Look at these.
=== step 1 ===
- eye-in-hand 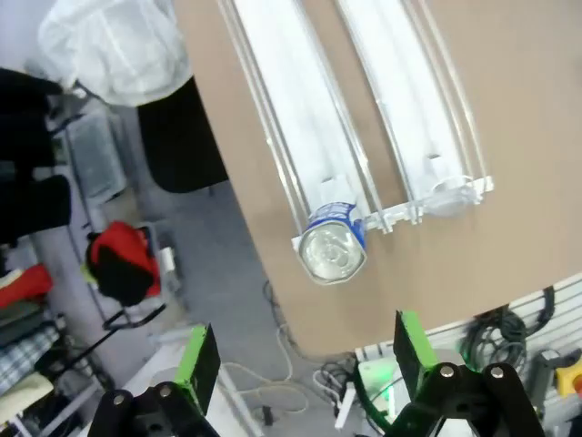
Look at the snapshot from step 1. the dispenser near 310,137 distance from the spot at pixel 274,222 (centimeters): 11.2
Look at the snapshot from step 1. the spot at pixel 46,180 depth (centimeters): 105.2
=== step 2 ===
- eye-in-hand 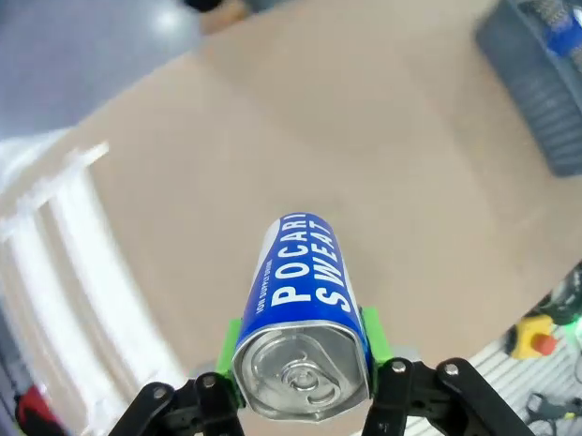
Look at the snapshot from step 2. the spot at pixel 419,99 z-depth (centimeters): 43.6
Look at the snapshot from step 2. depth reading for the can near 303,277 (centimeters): 13.1
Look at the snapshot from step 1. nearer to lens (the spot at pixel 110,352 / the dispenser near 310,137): dispenser near 310,137
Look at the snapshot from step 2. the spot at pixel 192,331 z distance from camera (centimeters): 41.2
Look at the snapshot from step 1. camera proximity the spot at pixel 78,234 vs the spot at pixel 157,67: spot at pixel 157,67
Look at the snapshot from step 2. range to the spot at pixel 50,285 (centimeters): 41.6
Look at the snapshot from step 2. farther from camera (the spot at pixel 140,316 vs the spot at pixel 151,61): spot at pixel 151,61
